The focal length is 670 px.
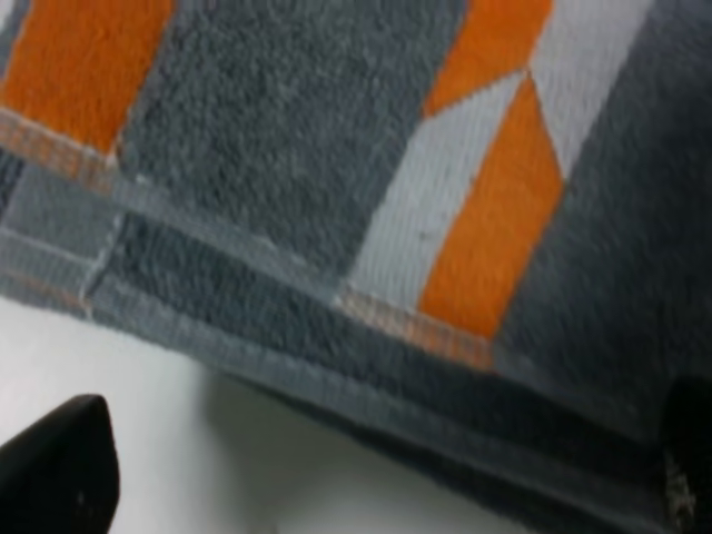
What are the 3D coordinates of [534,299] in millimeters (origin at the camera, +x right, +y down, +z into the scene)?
(35, 7, 132)

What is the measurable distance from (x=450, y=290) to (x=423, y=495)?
0.190 feet

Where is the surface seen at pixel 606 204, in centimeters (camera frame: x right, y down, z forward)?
(5.0, -1.2, 13.5)

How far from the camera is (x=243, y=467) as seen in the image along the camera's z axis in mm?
159

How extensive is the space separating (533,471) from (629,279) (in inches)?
1.66

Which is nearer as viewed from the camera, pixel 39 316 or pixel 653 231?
pixel 653 231

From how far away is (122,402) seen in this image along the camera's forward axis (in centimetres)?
15.7

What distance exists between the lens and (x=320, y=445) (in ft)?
0.523

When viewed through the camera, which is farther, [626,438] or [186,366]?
[186,366]

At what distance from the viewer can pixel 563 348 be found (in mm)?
132

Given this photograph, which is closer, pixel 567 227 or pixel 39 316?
pixel 567 227

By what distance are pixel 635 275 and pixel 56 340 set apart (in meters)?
0.127

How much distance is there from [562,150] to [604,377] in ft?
0.149

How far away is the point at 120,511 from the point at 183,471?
0.054 feet

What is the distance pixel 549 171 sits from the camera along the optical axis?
0.443 feet

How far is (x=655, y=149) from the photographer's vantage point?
136 mm

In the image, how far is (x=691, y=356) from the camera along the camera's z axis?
133mm

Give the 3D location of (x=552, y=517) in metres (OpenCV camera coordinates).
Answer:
(0.042, 0.054, 0.145)

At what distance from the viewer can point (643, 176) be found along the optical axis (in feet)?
0.446

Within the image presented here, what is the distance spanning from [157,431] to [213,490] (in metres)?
0.019

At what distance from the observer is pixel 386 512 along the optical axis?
16.1 centimetres
